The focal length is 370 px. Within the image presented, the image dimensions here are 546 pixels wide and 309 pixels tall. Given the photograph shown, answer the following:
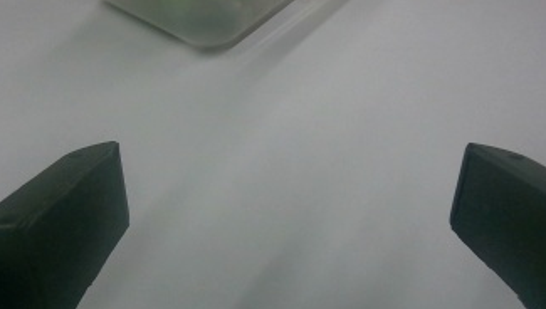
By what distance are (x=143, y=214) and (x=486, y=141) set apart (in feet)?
0.519

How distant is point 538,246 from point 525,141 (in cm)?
11.8

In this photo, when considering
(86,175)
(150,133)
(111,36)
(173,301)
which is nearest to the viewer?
(86,175)

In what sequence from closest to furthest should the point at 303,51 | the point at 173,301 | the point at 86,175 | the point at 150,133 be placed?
the point at 86,175, the point at 173,301, the point at 150,133, the point at 303,51

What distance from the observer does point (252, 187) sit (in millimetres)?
161

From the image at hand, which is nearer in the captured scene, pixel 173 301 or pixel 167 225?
pixel 173 301

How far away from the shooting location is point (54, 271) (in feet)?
0.217

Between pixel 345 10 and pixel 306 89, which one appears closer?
pixel 306 89

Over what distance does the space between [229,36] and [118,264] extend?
0.455 ft

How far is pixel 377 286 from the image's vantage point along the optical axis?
0.430ft

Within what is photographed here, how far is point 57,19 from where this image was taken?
0.846ft

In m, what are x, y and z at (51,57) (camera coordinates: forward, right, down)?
(0.230, -0.141, -0.061)

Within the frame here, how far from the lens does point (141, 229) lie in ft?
0.494

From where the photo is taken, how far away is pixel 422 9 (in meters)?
0.238

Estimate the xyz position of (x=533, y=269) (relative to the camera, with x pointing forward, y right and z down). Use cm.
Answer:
(7.3, 5.2, 2.3)

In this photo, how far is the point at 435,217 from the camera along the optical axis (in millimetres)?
147

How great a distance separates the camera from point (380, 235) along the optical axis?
14.3 centimetres

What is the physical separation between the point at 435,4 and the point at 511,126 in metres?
0.107

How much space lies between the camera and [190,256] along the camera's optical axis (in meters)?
0.142

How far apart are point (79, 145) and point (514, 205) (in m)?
0.183

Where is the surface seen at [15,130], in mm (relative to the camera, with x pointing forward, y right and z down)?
(192, -138, -13)

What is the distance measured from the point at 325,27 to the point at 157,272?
17.4cm

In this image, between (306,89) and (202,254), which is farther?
(306,89)
